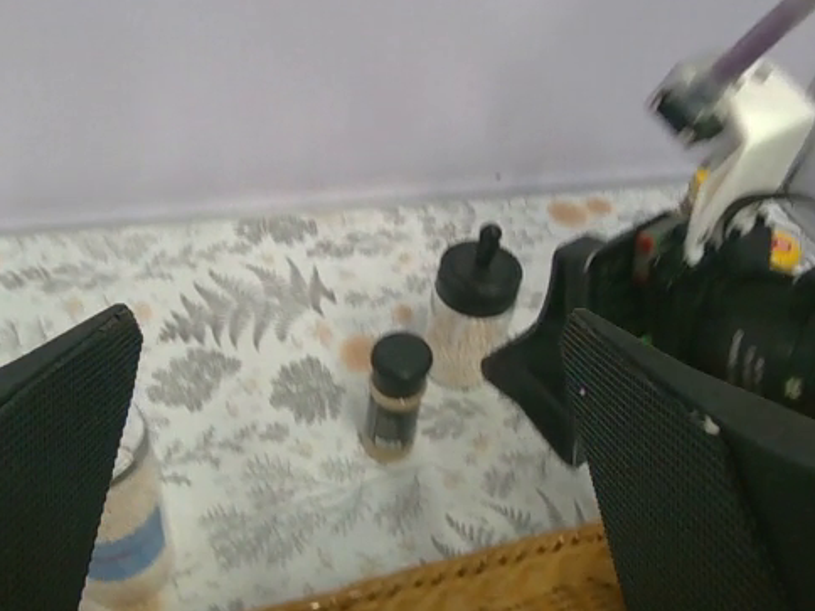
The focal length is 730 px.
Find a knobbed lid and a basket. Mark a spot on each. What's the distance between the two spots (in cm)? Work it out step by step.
Knobbed lid: pixel (482, 273), depth ≈ 52.7 cm
Basket: pixel (536, 581), depth ≈ 44.4 cm
Offset in the image plane ≈ 18.7 cm
Depth offset = 52.7 − 44.4 = 8.3 cm
Straight-line distance = √(offset in the image plane² + depth offset²) = √(18.7² + 8.3²) = 20.5 cm
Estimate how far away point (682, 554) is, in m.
0.10
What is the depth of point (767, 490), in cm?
7.7
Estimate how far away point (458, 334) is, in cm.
54.5
